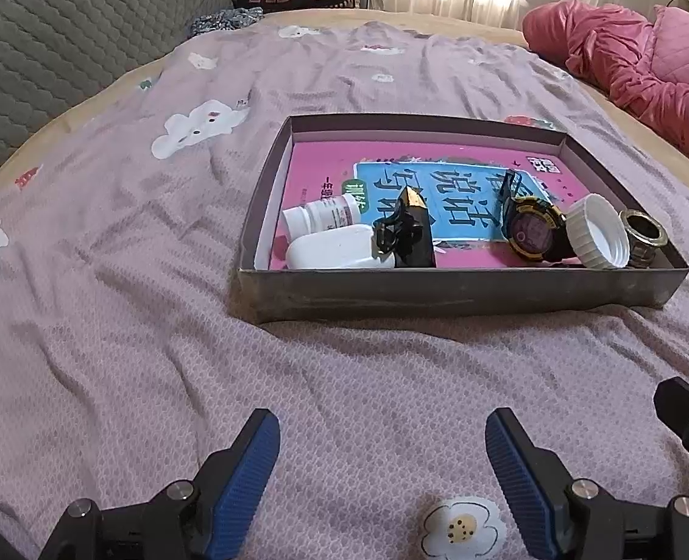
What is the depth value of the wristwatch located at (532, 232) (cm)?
Looks like 21.6 cm.
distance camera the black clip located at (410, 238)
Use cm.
I'd estimate 21.5 cm.
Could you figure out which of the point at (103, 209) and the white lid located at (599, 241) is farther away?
I'd go with the point at (103, 209).
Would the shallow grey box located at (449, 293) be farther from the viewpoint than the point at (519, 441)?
Yes
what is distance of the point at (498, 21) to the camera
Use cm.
It's roughly 217.7 cm from the lens.
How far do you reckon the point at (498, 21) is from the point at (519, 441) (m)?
My estimate is 3.118 m.
